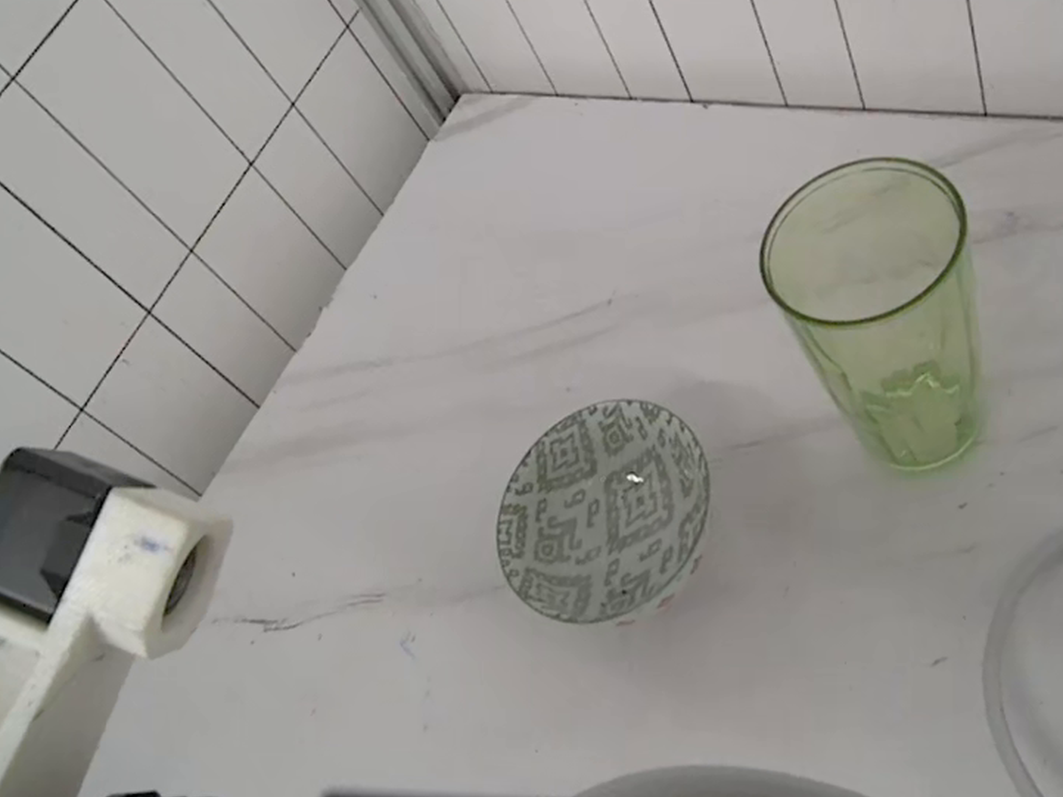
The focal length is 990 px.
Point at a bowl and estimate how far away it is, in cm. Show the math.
Position in the image: (602, 504)
Endpoints: (499, 511), (706, 511)
Size in the image = 706 - 499 = 207 px
Physical size ≈ 11.1 cm
Distance = focal length × physical size / size in the image = 990 × 11.1 / 207 = 53.1 cm
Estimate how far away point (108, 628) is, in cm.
20.9
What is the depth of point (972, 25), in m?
0.56
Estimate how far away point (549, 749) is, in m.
0.51
